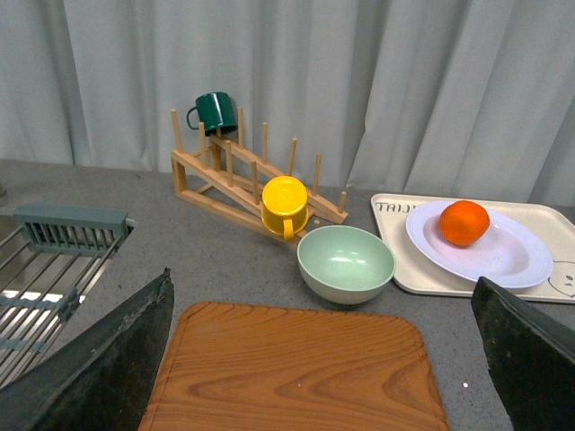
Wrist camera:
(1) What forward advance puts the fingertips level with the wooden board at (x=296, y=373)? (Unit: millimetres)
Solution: Around 176 mm.
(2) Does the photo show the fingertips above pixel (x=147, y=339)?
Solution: Yes.
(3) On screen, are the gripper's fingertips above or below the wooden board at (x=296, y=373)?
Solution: Above.
